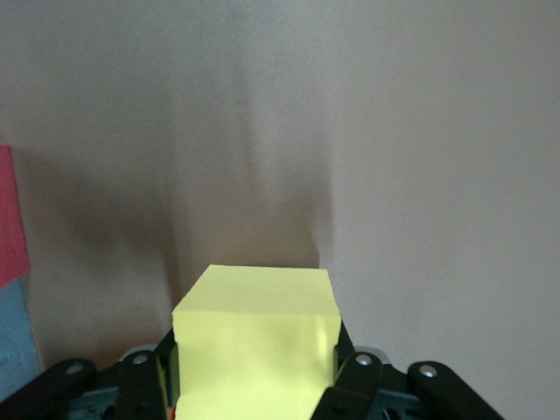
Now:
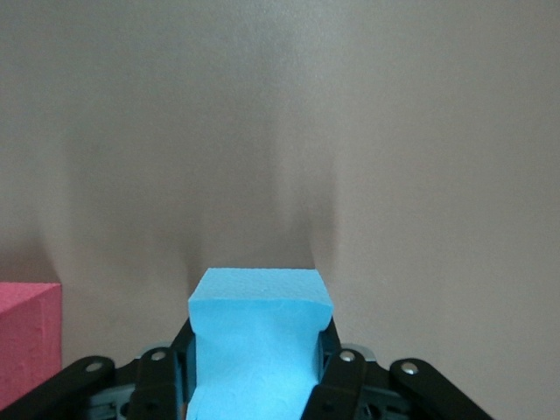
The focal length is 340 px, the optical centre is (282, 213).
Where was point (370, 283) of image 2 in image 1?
[366, 133]
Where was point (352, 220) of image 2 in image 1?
[344, 58]
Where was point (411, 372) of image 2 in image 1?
on the gripper
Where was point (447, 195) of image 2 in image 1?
[452, 27]
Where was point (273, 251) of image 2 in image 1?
[255, 97]
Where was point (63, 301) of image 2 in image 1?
[14, 165]
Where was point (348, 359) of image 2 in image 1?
on the gripper
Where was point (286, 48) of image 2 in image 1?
out of view
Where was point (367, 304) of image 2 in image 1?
[363, 157]
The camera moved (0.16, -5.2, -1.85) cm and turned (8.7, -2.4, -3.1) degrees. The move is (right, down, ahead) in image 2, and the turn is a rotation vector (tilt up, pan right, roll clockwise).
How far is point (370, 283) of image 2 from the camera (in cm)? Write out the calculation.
In image 1: (366, 133)
Lens distortion: small
Corrected for the turn = (366, 133) rotated by (-8.7, 2.4, 3.1) degrees = (382, 190)
Shift in y = 190 − 283 = -93 px
Pixels from centre = 190 − 213 = -23 px
Depth = (focal length × move down − pixels from centre × move ahead) ÷ shift = (340 × (-5.2) − (-23) × (-1.85)) ÷ (-93) = (-1768 − 42.55) ÷ (-93) = -1810.55 ÷ (-93) = 19.5 cm
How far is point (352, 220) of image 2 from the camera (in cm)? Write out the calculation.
In image 1: (344, 58)
Lens distortion: small
Corrected for the turn = (344, 58) rotated by (-8.7, 2.4, 3.1) degrees = (362, 119)
Shift in y = 119 − 220 = -101 px
Pixels from centre = 119 − 213 = -94 px
Depth = (focal length × move down − pixels from centre × move ahead) ÷ shift = (340 × (-5.2) − (-94) × (-1.85)) ÷ (-101) = (-1768 − 173.9) ÷ (-101) = -1941.9 ÷ (-101) = 19.2 cm
